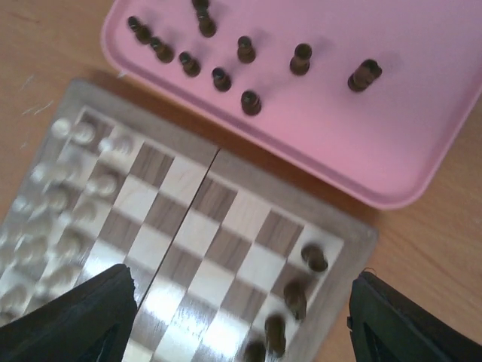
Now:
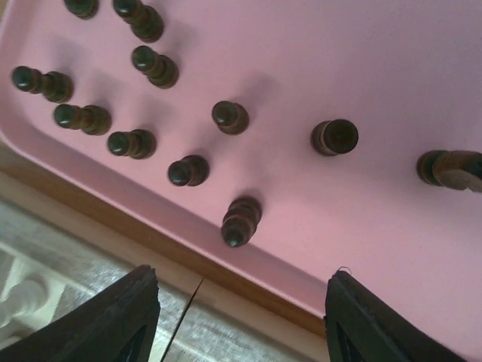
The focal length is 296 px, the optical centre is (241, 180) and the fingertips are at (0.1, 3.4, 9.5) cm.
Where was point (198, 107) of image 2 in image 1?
[226, 48]
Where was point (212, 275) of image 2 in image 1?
[226, 145]
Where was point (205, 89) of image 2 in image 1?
[230, 38]
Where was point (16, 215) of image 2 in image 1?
[117, 100]
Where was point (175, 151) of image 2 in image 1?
[212, 72]
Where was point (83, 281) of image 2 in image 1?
[155, 138]
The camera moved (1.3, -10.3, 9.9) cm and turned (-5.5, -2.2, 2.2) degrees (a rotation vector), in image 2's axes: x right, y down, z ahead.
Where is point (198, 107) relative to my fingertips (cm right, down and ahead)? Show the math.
Same point in image 1: (226, 48)
Lens distortion: small
Corrected for the turn = (226, 48) rotated by (5.5, 2.2, -2.2) degrees = (231, 13)
Shift in y = 13 - 107 = -94 px
Pixels from centre = 13 - 180 = -167 px
Depth = (focal length × move down - pixels from centre × move ahead) / shift = (296 × (-10.3) - (-167) × 9.9) / (-94) = (-3048.8 - (-1653.3)) / (-94) = -1395.5 / (-94) = 14.8 cm
Right of the camera = (x - centre x) × depth / focal length = (198 - 241) × 14.8 / 296 = -2.1 cm
Down from the camera = (y - centre y) × depth / focal length = (107 - 180) × 14.8 / 296 = -3.7 cm
Offset = (right, down, depth) - fingertips = (-2.1, -3.7, 14.8) - (0.1, 3.4, 9.5) = (-2.2, -7.1, 5.3) cm
If I closed now, would that point be between the fingertips? no
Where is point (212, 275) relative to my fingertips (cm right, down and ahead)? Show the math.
Same point in image 1: (226, 145)
Lens distortion: small
Corrected for the turn = (226, 145) rotated by (5.5, 2.2, -2.2) degrees = (235, 116)
Shift in y = 116 - 275 = -159 px
Pixels from centre = 116 - 180 = -64 px
Depth = (focal length × move down - pixels from centre × move ahead) / shift = (296 × (-10.3) - (-64) × 9.9) / (-159) = (-3048.8 - (-633.6)) / (-159) = -2415.2 / (-159) = 15.2 cm
Right of the camera = (x - centre x) × depth / focal length = (212 - 241) × 15.2 / 296 = -1.5 cm
Down from the camera = (y - centre y) × depth / focal length = (275 - 180) × 15.2 / 296 = 4.9 cm
Offset = (right, down, depth) - fingertips = (-1.5, 4.9, 15.2) - (0.1, 3.4, 9.5) = (-1.6, 1.5, 5.7) cm
If I closed now, would that point be between the fingertips? no
